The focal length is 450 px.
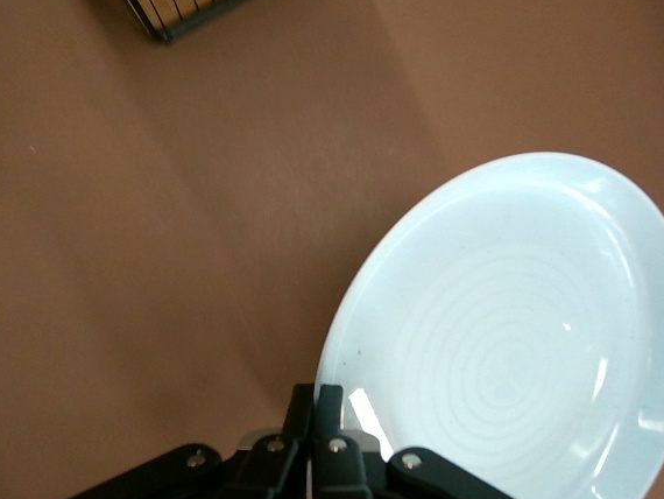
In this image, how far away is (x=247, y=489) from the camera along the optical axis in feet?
0.314

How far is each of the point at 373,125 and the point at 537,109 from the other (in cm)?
12.9

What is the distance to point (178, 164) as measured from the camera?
31.2 cm

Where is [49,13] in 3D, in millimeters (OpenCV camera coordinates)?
(-188, -158, 306)

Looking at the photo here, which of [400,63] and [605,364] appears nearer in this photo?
[605,364]

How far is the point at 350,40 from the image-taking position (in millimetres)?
324

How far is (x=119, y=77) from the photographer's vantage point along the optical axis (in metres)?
0.310

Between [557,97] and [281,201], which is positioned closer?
[281,201]

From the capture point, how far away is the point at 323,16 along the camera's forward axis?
1.059 ft

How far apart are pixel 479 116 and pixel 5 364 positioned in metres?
0.368

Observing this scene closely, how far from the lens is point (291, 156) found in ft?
1.045

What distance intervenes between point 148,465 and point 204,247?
0.700 ft

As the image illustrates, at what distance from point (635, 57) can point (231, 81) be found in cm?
31.4

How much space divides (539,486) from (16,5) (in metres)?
0.417

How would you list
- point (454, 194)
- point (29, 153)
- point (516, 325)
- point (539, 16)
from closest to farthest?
point (454, 194)
point (516, 325)
point (29, 153)
point (539, 16)

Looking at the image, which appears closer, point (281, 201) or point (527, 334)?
point (527, 334)

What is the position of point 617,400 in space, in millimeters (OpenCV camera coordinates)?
(132, 69, 200)

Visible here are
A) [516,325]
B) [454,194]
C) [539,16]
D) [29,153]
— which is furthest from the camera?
[539,16]

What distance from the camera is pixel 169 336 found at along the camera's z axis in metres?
0.308

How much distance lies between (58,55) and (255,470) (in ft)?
1.035

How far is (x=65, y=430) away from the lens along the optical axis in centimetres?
30.1

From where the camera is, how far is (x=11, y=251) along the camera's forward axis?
0.301 m

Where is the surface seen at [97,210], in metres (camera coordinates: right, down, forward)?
(-0.157, -0.026, 0.306)
